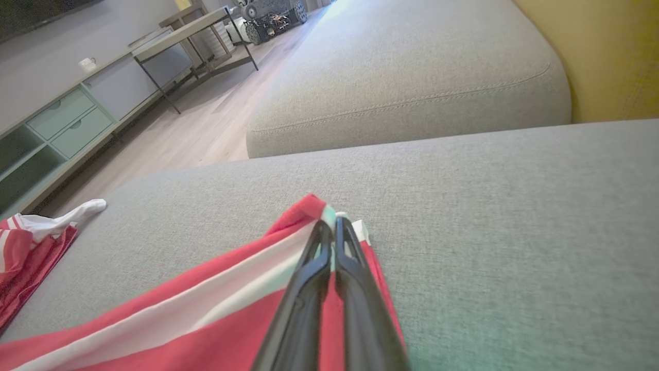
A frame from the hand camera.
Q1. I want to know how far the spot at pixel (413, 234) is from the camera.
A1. 17.2 cm

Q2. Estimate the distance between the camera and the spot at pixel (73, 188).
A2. 175.0 cm

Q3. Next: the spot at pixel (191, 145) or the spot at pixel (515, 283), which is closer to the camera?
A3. the spot at pixel (515, 283)

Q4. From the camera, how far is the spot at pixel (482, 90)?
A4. 34.9 cm

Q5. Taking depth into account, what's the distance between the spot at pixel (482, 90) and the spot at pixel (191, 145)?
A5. 153.9 cm

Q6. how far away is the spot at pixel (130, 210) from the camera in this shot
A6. 36.2 cm

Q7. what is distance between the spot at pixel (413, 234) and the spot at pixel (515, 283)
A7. 6.2 cm

